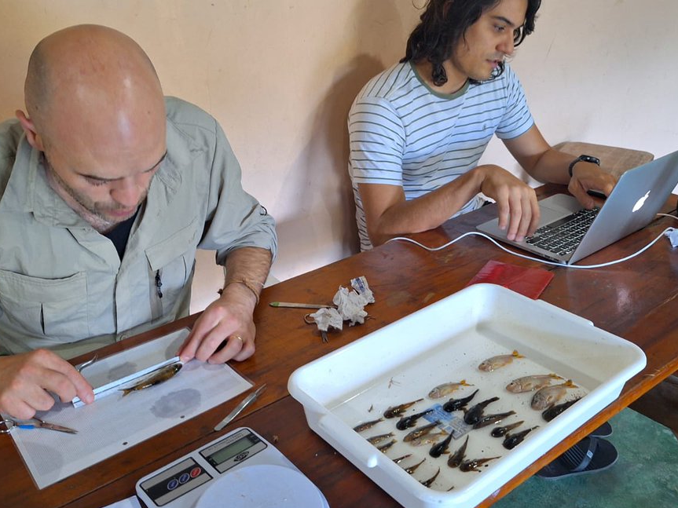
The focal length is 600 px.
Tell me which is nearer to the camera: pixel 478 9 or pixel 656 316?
pixel 656 316

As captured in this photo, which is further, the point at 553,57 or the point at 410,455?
the point at 553,57

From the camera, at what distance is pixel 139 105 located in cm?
88

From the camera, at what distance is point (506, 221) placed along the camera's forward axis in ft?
4.32

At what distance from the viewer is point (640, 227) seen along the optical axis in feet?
4.94

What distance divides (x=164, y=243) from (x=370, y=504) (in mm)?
683

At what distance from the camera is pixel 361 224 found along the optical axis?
190 cm

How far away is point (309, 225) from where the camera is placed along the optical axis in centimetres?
196

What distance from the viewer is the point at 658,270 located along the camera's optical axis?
1312 millimetres

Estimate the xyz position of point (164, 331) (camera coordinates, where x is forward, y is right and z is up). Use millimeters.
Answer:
(1091, -321, -143)

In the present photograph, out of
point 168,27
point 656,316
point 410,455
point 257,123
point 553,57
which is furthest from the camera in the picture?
point 553,57

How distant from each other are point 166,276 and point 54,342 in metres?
0.25

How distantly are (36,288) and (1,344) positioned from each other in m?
0.24

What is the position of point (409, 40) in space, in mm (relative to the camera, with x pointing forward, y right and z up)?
(1721, 205, 621)

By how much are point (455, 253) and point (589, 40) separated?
173cm

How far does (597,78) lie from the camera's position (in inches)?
107

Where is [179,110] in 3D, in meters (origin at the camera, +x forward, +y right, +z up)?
(1.23, -0.33, 0.30)

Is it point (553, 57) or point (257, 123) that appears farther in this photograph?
point (553, 57)

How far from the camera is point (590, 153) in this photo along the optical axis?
8.03 feet

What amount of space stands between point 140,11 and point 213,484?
1104 mm

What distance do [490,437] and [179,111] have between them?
0.87 m

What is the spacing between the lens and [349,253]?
7.02 ft

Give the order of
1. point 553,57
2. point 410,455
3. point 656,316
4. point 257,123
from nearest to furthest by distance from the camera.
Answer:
point 410,455 → point 656,316 → point 257,123 → point 553,57
